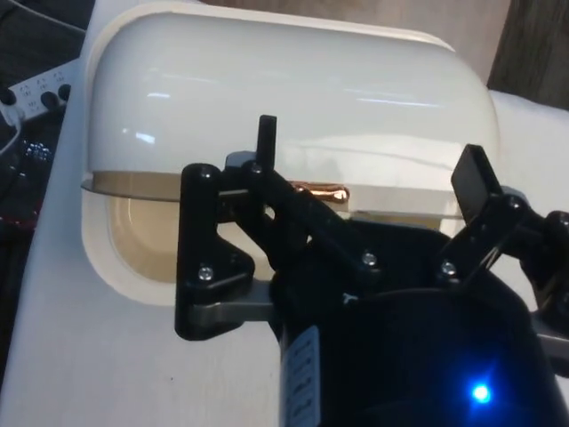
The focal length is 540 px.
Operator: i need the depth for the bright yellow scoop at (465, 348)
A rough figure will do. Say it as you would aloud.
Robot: not in the image
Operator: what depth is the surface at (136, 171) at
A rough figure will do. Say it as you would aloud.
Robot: thirty-five centimetres
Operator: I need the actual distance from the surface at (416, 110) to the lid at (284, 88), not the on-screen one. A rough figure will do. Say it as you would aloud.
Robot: nine centimetres
